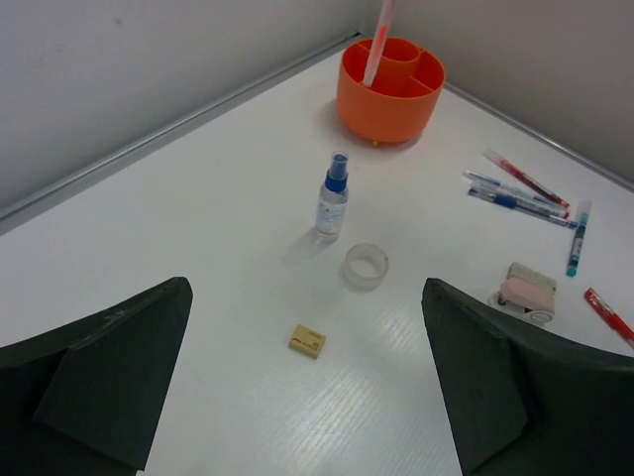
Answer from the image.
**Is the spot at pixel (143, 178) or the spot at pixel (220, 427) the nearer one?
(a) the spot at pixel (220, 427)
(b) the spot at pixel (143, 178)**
(a) the spot at pixel (220, 427)

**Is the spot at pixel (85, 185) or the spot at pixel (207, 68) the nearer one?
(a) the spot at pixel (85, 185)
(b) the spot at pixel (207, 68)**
(a) the spot at pixel (85, 185)

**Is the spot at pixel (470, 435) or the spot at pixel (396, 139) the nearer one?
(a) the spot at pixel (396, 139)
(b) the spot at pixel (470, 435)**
(b) the spot at pixel (470, 435)

